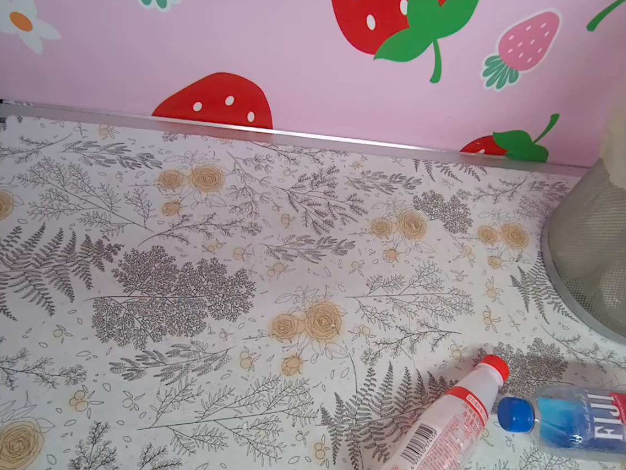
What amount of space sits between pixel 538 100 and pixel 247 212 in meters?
0.41

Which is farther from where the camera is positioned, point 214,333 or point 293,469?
point 214,333

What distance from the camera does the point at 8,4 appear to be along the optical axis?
0.45 m

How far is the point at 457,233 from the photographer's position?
0.46 meters

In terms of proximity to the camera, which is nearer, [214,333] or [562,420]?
[562,420]

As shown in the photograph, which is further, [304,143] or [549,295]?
[304,143]

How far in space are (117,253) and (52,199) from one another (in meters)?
0.10

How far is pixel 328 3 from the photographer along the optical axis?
0.42 m

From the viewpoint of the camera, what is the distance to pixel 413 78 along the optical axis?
1.577 feet

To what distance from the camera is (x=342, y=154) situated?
0.52 m

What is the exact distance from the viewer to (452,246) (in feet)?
1.48

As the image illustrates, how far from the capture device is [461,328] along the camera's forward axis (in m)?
0.40

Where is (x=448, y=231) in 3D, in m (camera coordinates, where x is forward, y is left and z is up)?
(0.464, -0.177, 0.003)

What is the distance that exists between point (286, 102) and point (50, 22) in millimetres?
253

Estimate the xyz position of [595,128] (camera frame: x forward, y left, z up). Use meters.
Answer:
(0.512, -0.415, 0.147)

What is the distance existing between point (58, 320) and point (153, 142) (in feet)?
0.73

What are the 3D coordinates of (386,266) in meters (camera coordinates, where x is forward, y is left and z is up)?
(0.432, -0.089, -0.037)

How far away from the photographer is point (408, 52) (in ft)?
1.50

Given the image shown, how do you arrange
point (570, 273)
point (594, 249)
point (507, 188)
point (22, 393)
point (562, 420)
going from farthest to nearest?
1. point (507, 188)
2. point (570, 273)
3. point (594, 249)
4. point (22, 393)
5. point (562, 420)

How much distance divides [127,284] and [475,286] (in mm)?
386

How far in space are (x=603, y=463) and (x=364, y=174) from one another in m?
0.41

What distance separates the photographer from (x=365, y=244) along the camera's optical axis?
446 mm

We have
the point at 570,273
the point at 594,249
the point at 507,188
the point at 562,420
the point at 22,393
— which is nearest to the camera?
the point at 562,420
